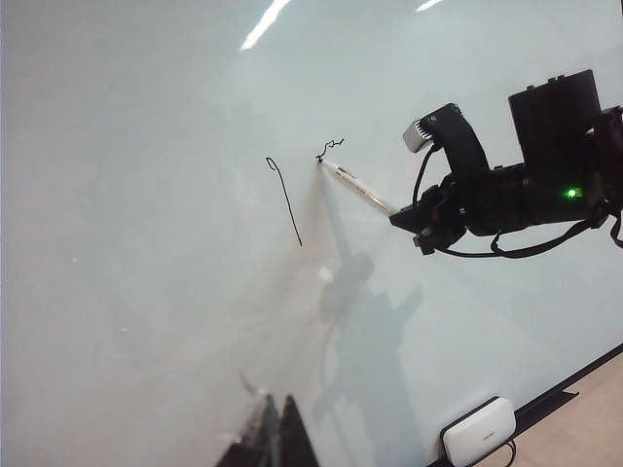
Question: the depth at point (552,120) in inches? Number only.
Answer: 13.1

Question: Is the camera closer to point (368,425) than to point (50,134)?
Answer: No.

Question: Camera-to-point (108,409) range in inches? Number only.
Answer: 19.2

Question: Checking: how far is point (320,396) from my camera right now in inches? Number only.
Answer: 23.2

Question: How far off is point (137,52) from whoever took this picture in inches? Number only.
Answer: 18.0

